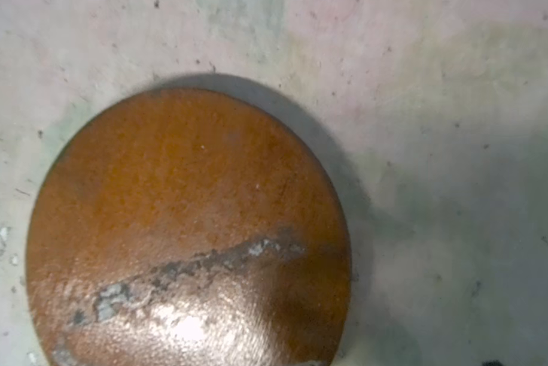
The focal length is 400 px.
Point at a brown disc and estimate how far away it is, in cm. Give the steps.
Position in the image: (188, 237)
Edge pixels: (32, 214), (343, 325)
Span in the image = √((343 − 32)² + (325 − 214)²) = 330 px
Actual span ≈ 11.1 cm
Distance = focal length × actual span ÷ span in the image = 400 × 11.1 ÷ 330 = 13.5 cm
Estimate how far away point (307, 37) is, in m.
0.138
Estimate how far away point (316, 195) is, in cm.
12.6
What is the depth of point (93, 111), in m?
0.151
